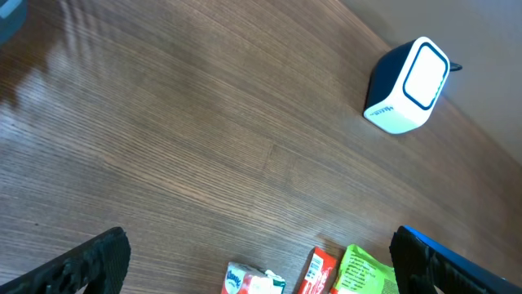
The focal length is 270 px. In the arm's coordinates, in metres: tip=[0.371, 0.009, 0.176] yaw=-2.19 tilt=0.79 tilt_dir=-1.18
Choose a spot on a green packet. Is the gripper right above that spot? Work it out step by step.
Green packet: pixel (364, 277)
Where the gripper would land: (168, 213)
Error right in the image: about 0.248 m
Error up in the image: about -0.084 m
Image right, in the arm's axes = (cos(yaw), sin(yaw)) = (cos(-2.19), sin(-2.19)) = (-0.580, -0.814)
Image up, in the arm's axes = (-sin(yaw), cos(yaw)) = (0.814, -0.580)
Move = error right * image right + error up * image up = 0.248 * (-0.580, -0.814) + (-0.084) * (0.814, -0.580) = (-0.212, -0.153) m
Target = tip + move = (0.371, 0.009) + (-0.212, -0.153) = (0.159, -0.144) m
Length of the move = sqrt((-0.212)^2 + (-0.153)^2) = 0.261 m
Lined up (within 0.02 m)? 0.261 >= 0.02, so no
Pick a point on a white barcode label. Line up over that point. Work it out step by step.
White barcode label: pixel (316, 264)
Where the gripper would land: (168, 213)
Error right in the image: about 0.183 m
Error up in the image: about -0.065 m
Image right, in the arm's axes = (cos(yaw), sin(yaw)) = (cos(-2.19), sin(-2.19)) = (-0.580, -0.814)
Image up, in the arm's axes = (-sin(yaw), cos(yaw)) = (0.814, -0.580)
Move = error right * image right + error up * image up = 0.183 * (-0.580, -0.814) + (-0.065) * (0.814, -0.580) = (-0.159, -0.111) m
Target = tip + move = (0.371, 0.009) + (-0.159, -0.111) = (0.212, -0.102) m
Length of the move = sqrt((-0.159)^2 + (-0.111)^2) = 0.194 m
Lined up to begin with (within 0.02 m)? 0.194 >= 0.02, so no
